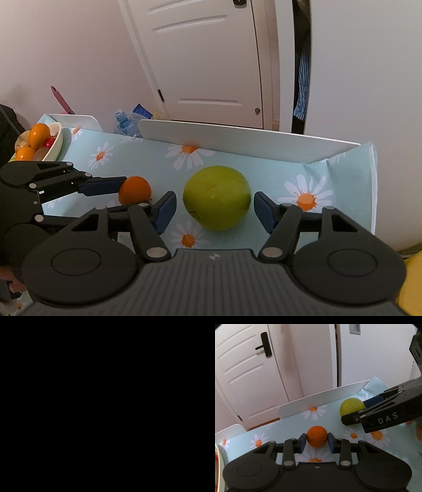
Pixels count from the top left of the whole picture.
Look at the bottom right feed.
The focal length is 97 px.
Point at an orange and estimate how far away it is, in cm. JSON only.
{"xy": [317, 436], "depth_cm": 13.8}
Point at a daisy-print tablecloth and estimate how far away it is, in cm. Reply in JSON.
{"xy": [287, 425], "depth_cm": 20.9}
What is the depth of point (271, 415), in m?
1.24
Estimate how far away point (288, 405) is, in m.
0.21
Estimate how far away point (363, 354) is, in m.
0.27
